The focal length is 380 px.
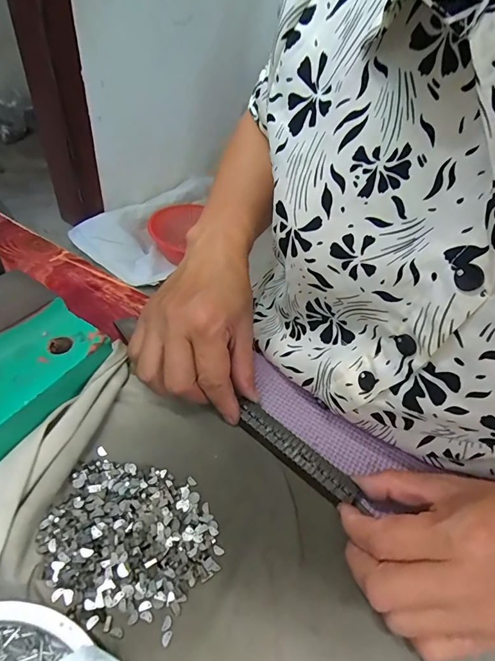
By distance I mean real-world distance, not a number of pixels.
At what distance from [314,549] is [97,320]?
0.252 meters

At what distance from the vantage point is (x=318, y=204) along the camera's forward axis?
22.3cm

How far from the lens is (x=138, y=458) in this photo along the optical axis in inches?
9.76

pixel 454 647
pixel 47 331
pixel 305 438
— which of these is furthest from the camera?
pixel 305 438

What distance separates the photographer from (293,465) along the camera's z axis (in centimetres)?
25.1

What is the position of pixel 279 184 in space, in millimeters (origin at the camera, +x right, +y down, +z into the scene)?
(21, -97, 247)

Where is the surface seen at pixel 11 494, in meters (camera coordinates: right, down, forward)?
(-0.128, 0.089, 0.207)

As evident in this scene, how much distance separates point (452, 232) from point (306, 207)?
8.6 centimetres

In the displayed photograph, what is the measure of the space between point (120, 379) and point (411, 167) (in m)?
0.221

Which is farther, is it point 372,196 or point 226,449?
point 226,449

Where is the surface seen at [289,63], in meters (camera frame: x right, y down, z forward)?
(0.026, -0.164, 0.228)

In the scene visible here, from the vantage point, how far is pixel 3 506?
0.203 metres

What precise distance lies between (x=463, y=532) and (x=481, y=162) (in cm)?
16.9

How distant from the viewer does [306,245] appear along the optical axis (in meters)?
0.234

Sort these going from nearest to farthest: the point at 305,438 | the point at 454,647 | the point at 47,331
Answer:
the point at 454,647
the point at 47,331
the point at 305,438

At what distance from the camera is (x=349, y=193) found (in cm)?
20.9

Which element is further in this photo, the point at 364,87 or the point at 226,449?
the point at 226,449

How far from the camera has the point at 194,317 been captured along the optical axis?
0.233 m

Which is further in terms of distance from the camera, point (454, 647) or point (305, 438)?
point (305, 438)

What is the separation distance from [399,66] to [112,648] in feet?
1.023

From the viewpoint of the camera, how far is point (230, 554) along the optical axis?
217 mm

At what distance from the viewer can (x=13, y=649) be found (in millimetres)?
178

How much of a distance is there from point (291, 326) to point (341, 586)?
7.07 inches
